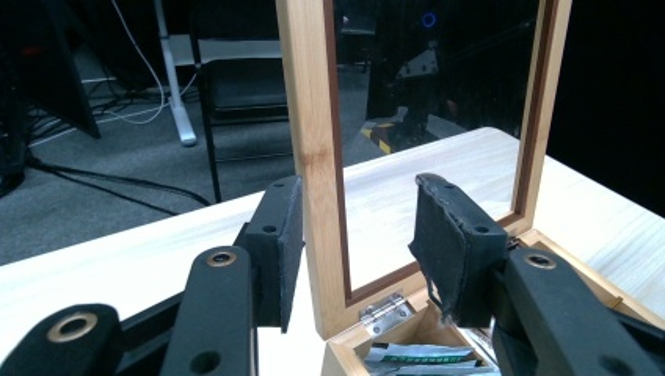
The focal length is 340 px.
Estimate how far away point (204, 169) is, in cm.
148.8
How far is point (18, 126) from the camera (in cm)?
143.1
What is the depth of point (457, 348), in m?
0.21
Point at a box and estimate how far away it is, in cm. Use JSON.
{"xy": [342, 300], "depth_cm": 21.4}
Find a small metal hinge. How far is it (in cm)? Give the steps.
Pixel: (385, 315)
Endpoints: (380, 303), (393, 326)
Span in the image = √((393 − 380)² + (326 − 303)²) = 26 px
True span ≈ 1.7 cm
Depth = focal length × true span ÷ span in the image = 340 × 1.7 ÷ 26 = 22.2 cm
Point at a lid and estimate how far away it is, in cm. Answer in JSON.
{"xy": [474, 154], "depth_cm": 25.7}
